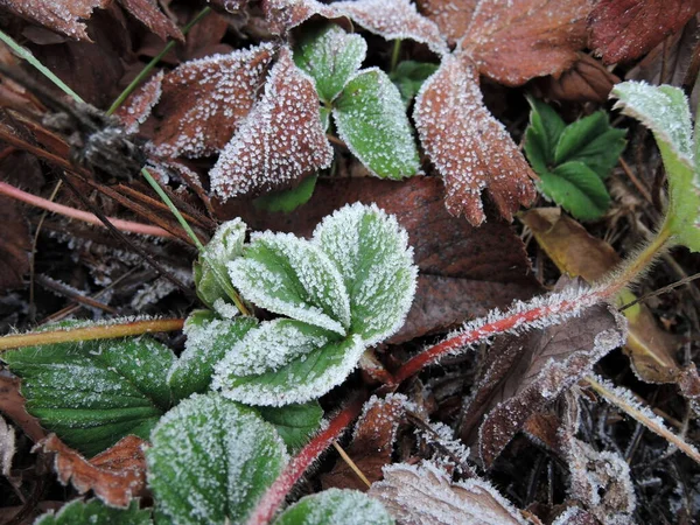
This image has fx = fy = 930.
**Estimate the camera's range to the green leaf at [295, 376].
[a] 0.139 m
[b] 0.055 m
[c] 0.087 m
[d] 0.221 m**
d

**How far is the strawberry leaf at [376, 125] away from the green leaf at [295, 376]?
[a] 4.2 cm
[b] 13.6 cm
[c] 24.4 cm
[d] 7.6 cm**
d

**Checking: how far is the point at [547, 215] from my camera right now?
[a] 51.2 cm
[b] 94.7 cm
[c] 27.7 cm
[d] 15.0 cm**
c

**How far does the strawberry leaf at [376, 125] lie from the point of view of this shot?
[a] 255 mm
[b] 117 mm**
a

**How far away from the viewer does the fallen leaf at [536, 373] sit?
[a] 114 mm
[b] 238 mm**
b

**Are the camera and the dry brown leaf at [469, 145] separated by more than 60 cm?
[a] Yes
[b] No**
b

